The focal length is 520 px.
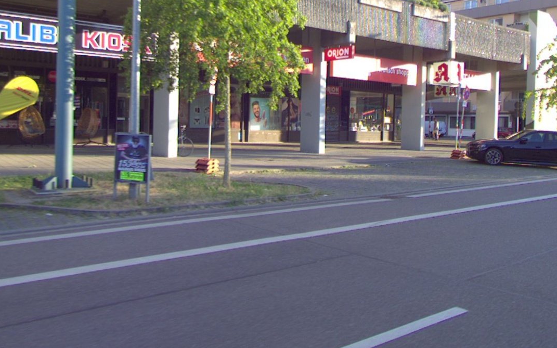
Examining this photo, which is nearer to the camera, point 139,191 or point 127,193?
point 127,193

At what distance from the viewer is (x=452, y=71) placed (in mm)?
24797

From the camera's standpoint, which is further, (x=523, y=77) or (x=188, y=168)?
(x=523, y=77)

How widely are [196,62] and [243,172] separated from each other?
4.77m

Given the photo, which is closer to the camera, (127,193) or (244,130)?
(127,193)

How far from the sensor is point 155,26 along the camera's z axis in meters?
11.3

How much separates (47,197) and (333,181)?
7.32m

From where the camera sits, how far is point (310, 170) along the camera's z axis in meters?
16.1

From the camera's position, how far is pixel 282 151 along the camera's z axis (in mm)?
21399

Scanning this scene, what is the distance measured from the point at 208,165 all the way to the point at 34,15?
6.70 meters

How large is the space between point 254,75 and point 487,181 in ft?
25.1

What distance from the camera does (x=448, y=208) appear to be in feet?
33.3

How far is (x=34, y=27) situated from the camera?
14402mm

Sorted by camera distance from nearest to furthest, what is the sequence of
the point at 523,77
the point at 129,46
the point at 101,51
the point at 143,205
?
the point at 143,205 → the point at 129,46 → the point at 101,51 → the point at 523,77

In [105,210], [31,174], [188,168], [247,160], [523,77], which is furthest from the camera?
[523,77]

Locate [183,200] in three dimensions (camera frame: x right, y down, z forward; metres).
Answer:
(-1.82, 0.48, 9.88)

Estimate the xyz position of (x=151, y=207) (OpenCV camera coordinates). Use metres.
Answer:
(-2.24, 0.56, 9.02)

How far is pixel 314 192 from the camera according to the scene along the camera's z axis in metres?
11.7

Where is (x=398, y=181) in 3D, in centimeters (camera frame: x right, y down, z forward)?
(328, 18, 1458)

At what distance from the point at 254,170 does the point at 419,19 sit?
493 inches

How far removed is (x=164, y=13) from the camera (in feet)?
33.3

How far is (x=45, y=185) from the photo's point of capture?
954 cm

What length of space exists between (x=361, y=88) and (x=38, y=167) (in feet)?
73.4
